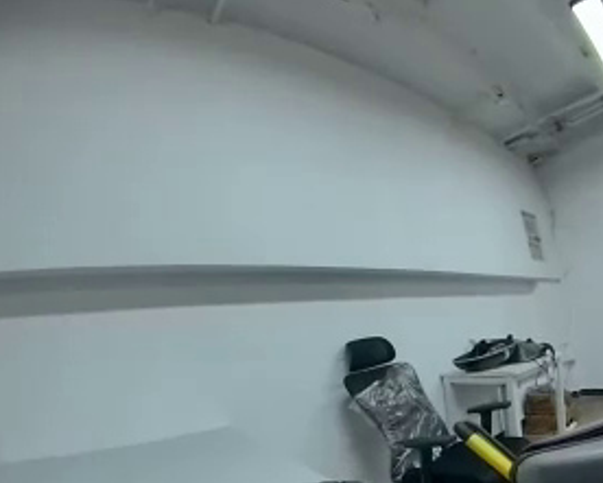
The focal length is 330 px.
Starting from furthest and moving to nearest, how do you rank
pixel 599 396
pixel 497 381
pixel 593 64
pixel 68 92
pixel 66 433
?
1. pixel 599 396
2. pixel 593 64
3. pixel 497 381
4. pixel 68 92
5. pixel 66 433

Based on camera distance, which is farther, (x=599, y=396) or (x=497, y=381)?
(x=599, y=396)

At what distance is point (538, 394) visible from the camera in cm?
233.6

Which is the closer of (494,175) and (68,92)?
(68,92)

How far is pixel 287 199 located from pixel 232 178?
295 mm

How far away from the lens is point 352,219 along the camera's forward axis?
190.4cm

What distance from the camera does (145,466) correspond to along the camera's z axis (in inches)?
34.43

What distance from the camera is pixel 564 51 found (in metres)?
2.30

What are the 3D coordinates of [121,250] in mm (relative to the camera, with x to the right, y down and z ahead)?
(-731, 12, 1289)

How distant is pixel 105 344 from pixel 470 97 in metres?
3.30

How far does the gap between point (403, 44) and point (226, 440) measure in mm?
2719

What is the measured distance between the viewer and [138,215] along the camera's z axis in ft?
4.50

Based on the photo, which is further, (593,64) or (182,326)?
(593,64)

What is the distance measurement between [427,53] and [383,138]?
0.83 metres

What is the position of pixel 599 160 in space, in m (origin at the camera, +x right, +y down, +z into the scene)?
(3.399, -1.155, 3.062)

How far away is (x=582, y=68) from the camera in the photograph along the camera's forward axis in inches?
95.63

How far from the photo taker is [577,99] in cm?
281.7

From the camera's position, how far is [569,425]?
202.3 centimetres

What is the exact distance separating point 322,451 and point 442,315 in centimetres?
131.1

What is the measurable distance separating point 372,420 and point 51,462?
1395mm

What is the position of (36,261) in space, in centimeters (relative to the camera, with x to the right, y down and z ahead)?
(-102.1, 2.5, 112.0)

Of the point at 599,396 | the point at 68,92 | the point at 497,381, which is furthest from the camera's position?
the point at 599,396

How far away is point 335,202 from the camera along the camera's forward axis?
74.24 inches
